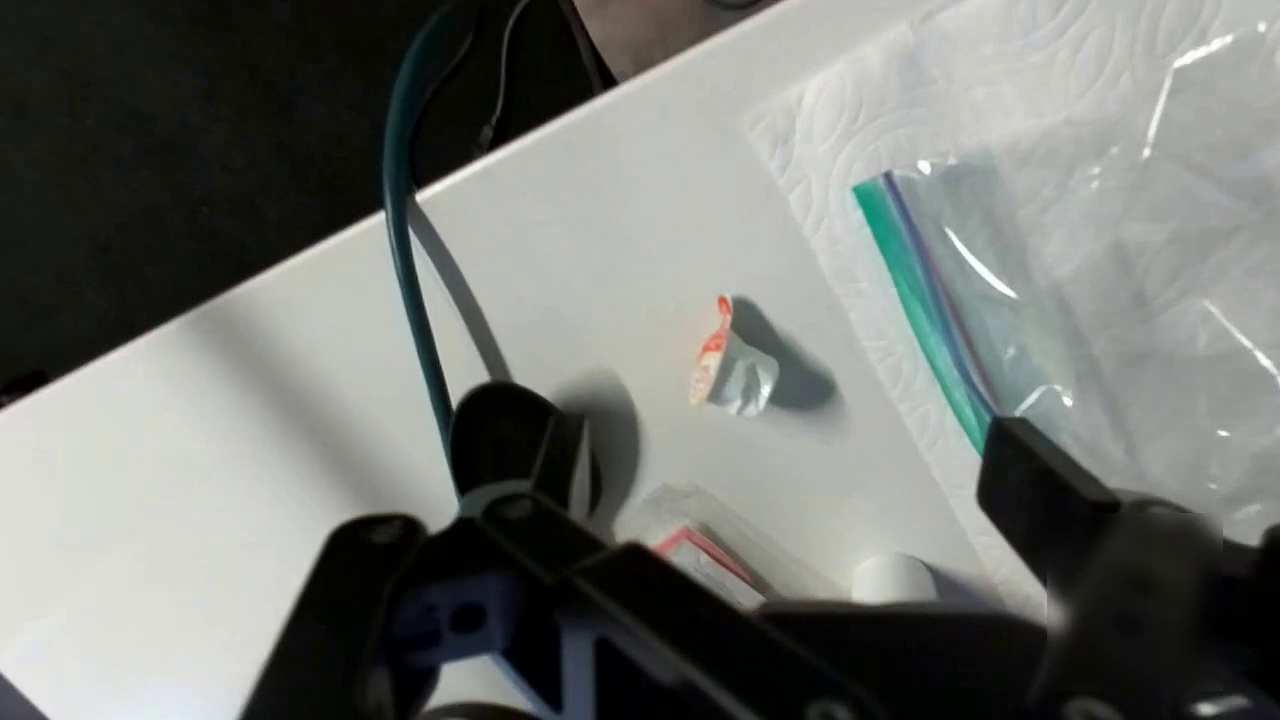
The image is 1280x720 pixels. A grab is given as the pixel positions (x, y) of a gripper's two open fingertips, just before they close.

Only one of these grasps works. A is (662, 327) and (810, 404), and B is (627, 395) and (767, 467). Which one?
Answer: A

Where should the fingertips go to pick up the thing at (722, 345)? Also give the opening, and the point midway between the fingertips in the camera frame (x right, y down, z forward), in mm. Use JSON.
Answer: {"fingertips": [[683, 331], [799, 384]], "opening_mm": 52, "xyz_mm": [39, -2, 301]}

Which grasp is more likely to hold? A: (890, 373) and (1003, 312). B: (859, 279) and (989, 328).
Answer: A

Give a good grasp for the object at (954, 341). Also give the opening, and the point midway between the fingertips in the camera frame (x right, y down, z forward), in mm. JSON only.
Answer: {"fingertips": [[875, 314], [972, 276]], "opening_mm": 36, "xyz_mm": [104, -25, 275]}

